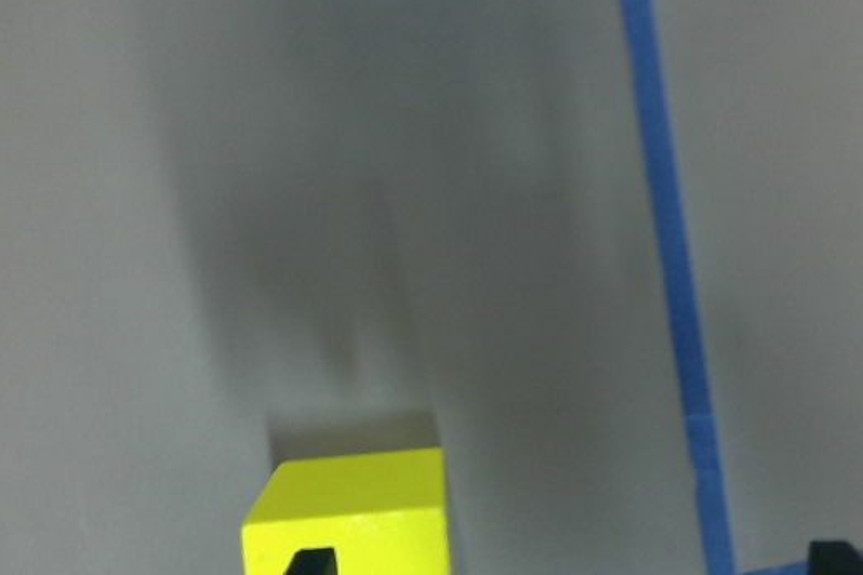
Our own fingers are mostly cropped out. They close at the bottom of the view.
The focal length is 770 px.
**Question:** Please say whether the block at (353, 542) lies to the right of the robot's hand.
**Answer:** Nope

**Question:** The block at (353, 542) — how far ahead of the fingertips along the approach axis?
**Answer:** 2.8cm

